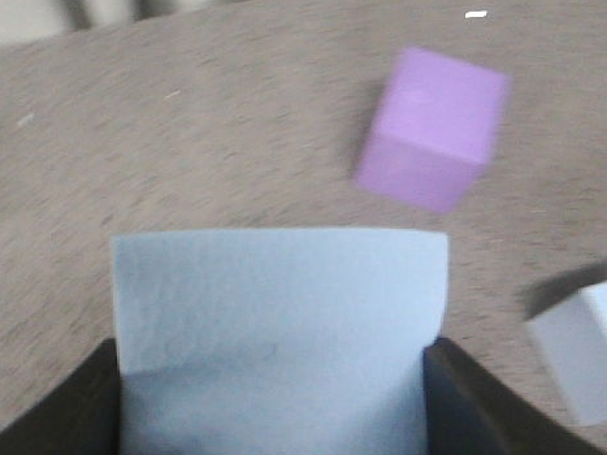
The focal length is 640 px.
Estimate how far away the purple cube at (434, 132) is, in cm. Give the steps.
Physical size ≈ 8.2 cm
Opposite edges: (412, 202), (457, 60)
Apparent size = √((457 − 412)² + (202 − 60)²) = 149 px
Depth = focal length × physical size ÷ apparent size = 640 × 8.2 ÷ 149 = 35.2 cm
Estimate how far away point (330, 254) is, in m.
0.097
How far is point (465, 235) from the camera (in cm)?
37.6
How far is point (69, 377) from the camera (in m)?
0.098
